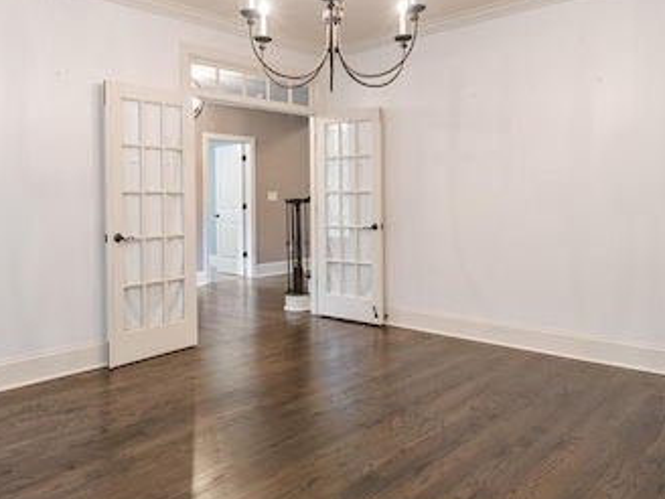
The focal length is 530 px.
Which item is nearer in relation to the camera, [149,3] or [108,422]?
[108,422]

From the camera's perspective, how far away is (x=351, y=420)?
3.12 meters

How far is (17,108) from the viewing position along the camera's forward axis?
3.55 metres

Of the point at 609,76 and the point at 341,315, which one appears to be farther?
the point at 341,315

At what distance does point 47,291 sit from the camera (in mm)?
3806

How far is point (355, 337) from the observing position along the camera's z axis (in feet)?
16.3

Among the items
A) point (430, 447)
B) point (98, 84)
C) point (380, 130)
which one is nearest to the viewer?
point (430, 447)

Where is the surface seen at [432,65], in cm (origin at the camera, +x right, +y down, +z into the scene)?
(94, -175, 497)

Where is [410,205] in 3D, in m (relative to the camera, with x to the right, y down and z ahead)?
(0.75, -0.45, 5.25)

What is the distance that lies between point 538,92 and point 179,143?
9.88 ft

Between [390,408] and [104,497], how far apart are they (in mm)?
1633

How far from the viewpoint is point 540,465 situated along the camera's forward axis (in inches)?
103

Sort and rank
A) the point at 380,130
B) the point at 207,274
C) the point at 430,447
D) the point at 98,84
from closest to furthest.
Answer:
the point at 430,447
the point at 98,84
the point at 380,130
the point at 207,274

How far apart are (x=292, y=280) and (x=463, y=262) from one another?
2388 millimetres

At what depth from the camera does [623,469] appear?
259 centimetres

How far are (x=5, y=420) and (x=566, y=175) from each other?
4227 mm

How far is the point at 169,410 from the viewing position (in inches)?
129

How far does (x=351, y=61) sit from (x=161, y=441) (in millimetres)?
4287

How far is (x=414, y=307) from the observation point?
17.3 feet

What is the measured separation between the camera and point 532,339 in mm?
4514

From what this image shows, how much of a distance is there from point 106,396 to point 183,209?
1.67 m

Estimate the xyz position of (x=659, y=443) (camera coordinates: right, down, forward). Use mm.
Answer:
(1656, 968, 2864)
